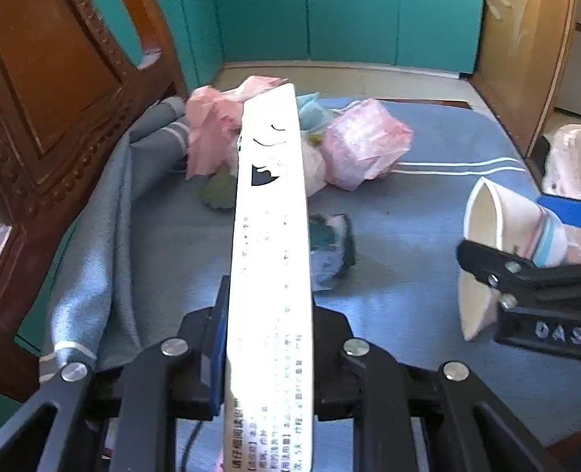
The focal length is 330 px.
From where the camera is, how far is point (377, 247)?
246 mm

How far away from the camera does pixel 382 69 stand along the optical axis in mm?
1429

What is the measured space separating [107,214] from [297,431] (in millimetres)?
194

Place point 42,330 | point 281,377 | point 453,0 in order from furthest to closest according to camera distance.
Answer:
point 453,0 → point 42,330 → point 281,377

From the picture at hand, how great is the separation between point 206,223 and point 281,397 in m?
0.22

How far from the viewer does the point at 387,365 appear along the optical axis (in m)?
0.07

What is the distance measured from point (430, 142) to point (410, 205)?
0.10m

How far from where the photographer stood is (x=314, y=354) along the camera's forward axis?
81mm

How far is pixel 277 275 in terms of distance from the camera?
85 millimetres

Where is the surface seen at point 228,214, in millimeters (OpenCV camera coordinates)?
(-53, -18, 278)

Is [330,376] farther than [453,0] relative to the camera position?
No

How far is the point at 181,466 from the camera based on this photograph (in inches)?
5.64

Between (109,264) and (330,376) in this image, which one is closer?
(330,376)

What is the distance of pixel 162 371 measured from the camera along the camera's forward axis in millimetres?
69

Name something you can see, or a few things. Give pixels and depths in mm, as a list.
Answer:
- long white printed carton (271, 234): 90 mm
- cup (491, 229): 159 mm

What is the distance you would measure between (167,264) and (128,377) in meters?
0.19

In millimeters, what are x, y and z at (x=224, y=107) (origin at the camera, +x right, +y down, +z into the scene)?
(-49, -95, 229)

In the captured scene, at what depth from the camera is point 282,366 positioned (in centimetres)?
7.4
